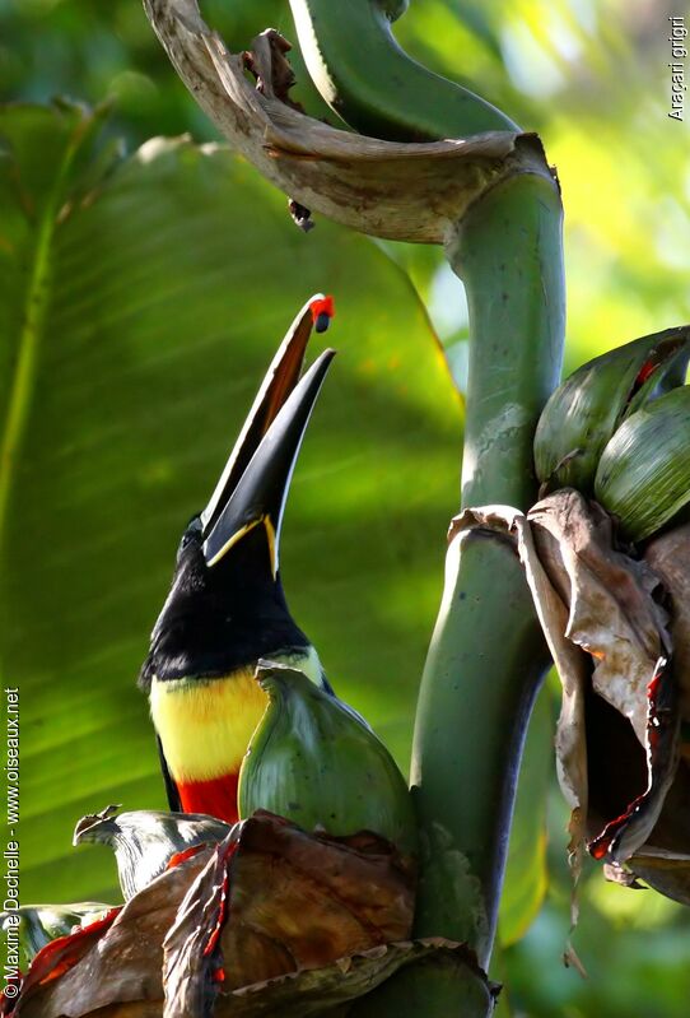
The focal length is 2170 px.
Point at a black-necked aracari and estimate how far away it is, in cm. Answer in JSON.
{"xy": [234, 593], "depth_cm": 87.0}
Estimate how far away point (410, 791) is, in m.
0.48
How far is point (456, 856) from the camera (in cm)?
46.8
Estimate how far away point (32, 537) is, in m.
0.85
